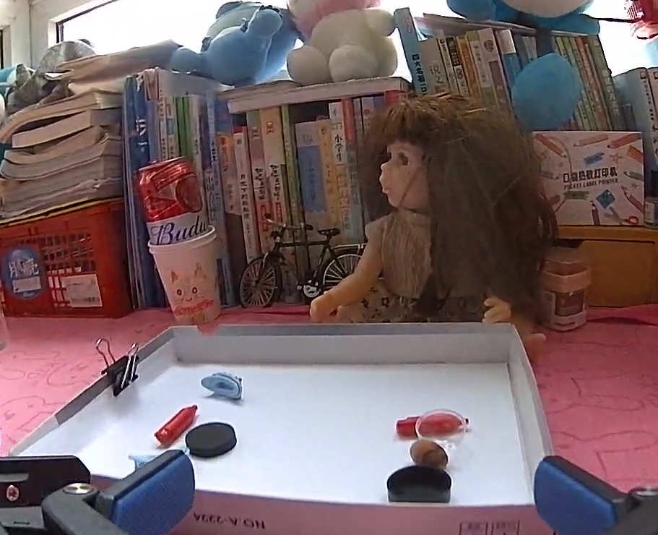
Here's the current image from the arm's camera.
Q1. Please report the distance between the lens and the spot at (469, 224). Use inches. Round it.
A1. I'd say 17 in.

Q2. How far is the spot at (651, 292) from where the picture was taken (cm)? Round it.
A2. Approximately 48 cm.

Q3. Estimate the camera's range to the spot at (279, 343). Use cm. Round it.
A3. Looks like 46 cm.

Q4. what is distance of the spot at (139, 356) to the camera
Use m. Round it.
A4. It's 0.42 m away.

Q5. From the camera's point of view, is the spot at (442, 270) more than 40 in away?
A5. no

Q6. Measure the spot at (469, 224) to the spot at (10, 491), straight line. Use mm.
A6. Estimated: 372 mm.

